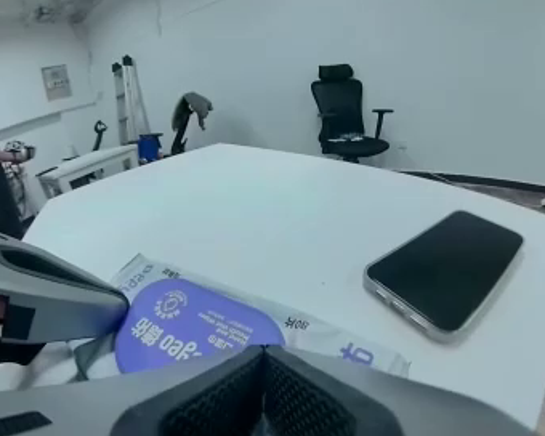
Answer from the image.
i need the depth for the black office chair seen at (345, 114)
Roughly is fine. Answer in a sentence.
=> The distance between the lens and the black office chair seen at (345, 114) is 212 centimeters.
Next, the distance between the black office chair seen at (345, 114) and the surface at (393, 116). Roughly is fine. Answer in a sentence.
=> Between the black office chair seen at (345, 114) and the surface at (393, 116), the distance is 48 centimeters.
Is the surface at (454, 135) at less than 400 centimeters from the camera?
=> yes
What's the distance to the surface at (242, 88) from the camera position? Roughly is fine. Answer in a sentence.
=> From the lens, the surface at (242, 88) is about 247 centimeters away.
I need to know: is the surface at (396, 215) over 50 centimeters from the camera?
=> no
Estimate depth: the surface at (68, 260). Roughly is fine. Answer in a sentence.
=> The surface at (68, 260) lies at roughly 25 centimeters from the camera.
